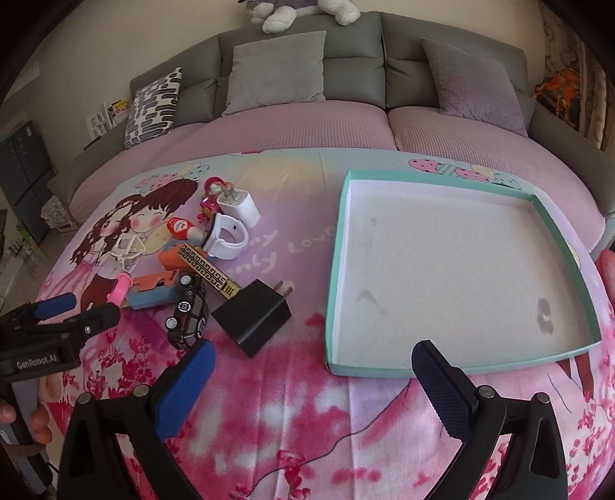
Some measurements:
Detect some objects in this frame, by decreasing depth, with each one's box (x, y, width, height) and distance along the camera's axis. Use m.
black white patterned pillow: [124, 67, 58, 81]; 0.758 m
red toy figurine: [198, 177, 35, 46]; 0.288 m
white charger plug: [217, 188, 44, 40]; 0.254 m
white smartwatch: [202, 213, 47, 47]; 0.219 m
white shallow box: [326, 171, 275, 206]; 0.192 m
black toy car: [165, 273, 44, 77]; 0.175 m

